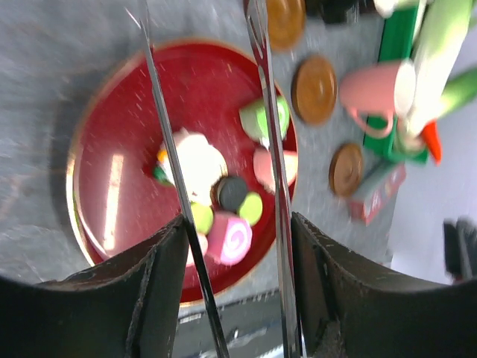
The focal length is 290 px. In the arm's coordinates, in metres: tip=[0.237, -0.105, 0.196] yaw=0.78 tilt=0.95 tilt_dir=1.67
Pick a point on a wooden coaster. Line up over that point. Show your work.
Wooden coaster: pixel (315, 87)
Spot straight below the gripper: (116, 174)
Gap right in the image ≈ 0.313 m
Gap up in the image ≈ 0.107 m
Image right, in the arm's axes = (cos(yaw), sin(yaw)) = (cos(0.78), sin(0.78)) = (0.711, 0.703)
Image up, in the arm's axes = (-sin(yaw), cos(yaw)) = (-0.703, 0.711)
Move = gap right × image right + gap up × image up = 0.313 × (0.711, 0.703) + 0.107 × (-0.703, 0.711) = (0.147, 0.296) m
New position = tip + move = (0.237, -0.105) + (0.147, 0.296) = (0.384, 0.191) m
Length of the move = √(0.147² + 0.296²) = 0.330 m
Lined up before moving (within 0.02 m)? 0.330 ≥ 0.02, so no
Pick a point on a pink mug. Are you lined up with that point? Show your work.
Pink mug: pixel (380, 89)
Spot straight below the gripper: (116, 174)
Gap right in the image ≈ 0.384 m
Gap up in the image ≈ 0.102 m
Image right, in the arm's axes = (cos(yaw), sin(yaw)) = (cos(0.78), sin(0.78)) = (0.711, 0.703)
Image up, in the arm's axes = (-sin(yaw), cos(yaw)) = (-0.703, 0.711)
Move = gap right × image right + gap up × image up = 0.384 × (0.711, 0.703) + 0.102 × (-0.703, 0.711) = (0.201, 0.342) m
New position = tip + move = (0.237, -0.105) + (0.201, 0.342) = (0.438, 0.237) m
Length of the move = √(0.201² + 0.342²) = 0.397 m
Lined up (within 0.02 m)? 0.397 ≥ 0.02, so no
